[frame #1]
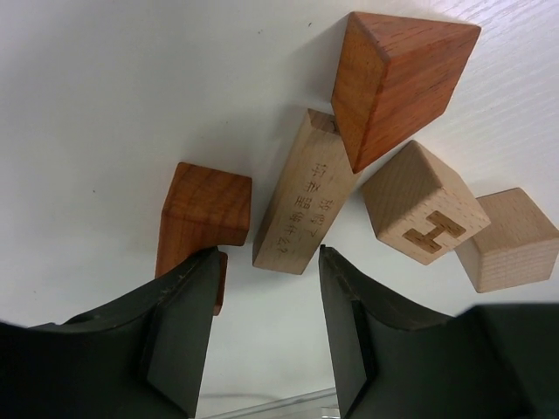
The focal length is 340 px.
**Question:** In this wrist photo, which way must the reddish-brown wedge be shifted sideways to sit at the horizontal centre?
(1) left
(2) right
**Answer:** 1

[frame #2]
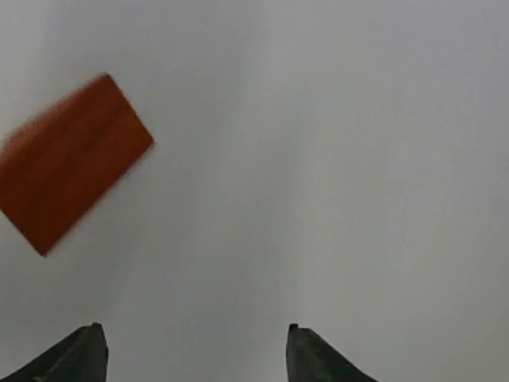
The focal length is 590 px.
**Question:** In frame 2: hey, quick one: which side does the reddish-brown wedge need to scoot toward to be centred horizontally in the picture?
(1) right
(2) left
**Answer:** 1

